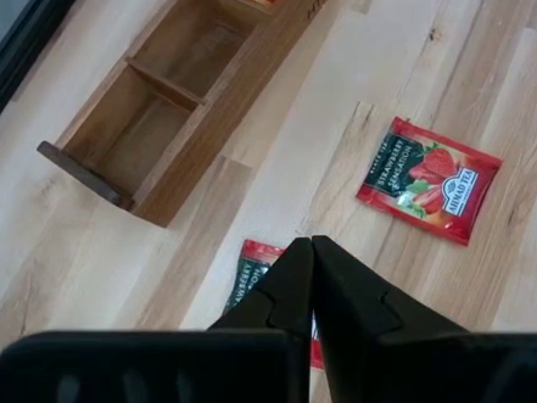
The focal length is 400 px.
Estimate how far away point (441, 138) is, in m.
0.269
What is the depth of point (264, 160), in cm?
28.6
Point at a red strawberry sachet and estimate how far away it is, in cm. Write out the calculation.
Pixel: (430, 175)
Endpoints: (375, 157), (481, 202)
Apparent size = √((481 − 375)² + (202 − 157)²) = 115 px
True size ≈ 7.4 cm
Distance from the camera = focal length × true size ÷ apparent size = 400 × 7.4 ÷ 115 = 25.7 cm
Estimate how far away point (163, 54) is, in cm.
29.4
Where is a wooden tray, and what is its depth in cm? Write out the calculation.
Pixel: (138, 146)
Endpoints: (147, 28), (251, 103)
Apparent size = √((251 − 147)² + (103 − 28)²) = 128 px
True size ≈ 8.8 cm
Distance from the camera = focal length × true size ÷ apparent size = 400 × 8.8 ÷ 128 = 27.5 cm
